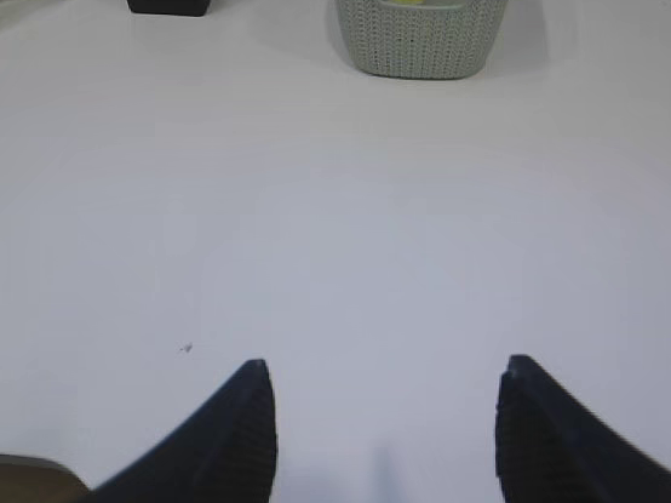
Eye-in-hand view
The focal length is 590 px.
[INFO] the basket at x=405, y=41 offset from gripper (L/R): Right: 2.6 centimetres
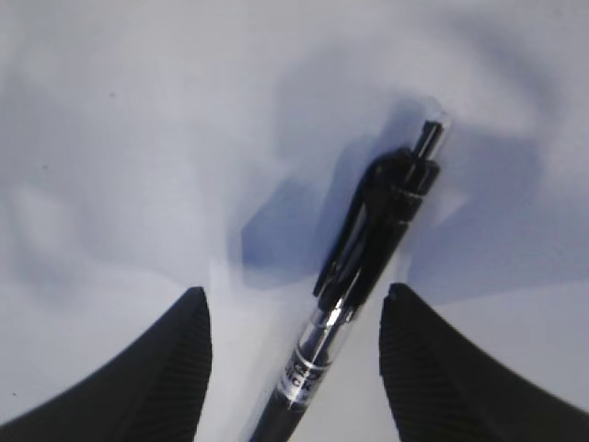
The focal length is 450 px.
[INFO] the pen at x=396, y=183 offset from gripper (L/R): Right: 2.5 centimetres
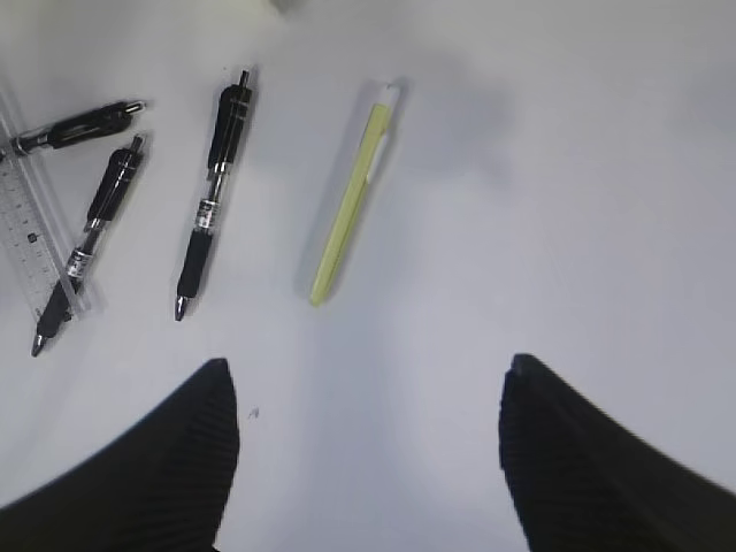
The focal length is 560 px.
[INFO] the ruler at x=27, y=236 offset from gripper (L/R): Left: 19.9 centimetres
